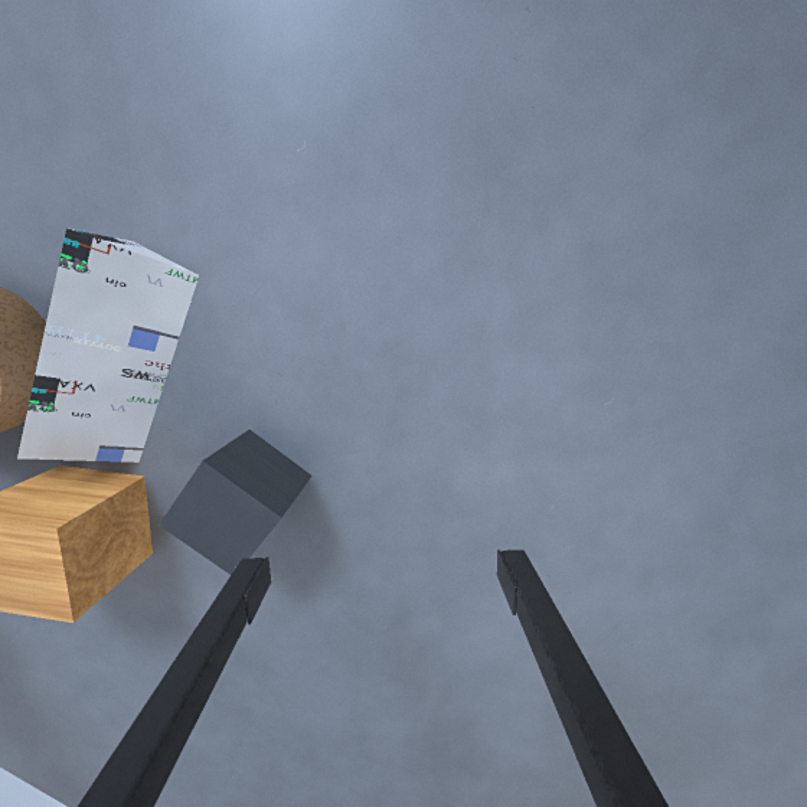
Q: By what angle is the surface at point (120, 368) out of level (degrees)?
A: ~44°
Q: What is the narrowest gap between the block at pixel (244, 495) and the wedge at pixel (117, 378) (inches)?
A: ~1.7 inches
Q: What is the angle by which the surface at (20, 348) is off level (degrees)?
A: ~86°
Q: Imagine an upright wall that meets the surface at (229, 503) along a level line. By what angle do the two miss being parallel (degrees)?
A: ~90°
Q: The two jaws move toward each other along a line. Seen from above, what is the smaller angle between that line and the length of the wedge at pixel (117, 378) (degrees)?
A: ~62°
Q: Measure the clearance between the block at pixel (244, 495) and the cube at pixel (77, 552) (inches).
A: ~1.6 inches
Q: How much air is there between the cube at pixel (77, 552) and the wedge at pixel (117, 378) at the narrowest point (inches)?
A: ~0.3 inches
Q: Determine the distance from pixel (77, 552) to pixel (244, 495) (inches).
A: ~3.7 inches
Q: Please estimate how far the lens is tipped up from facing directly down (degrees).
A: ~16°
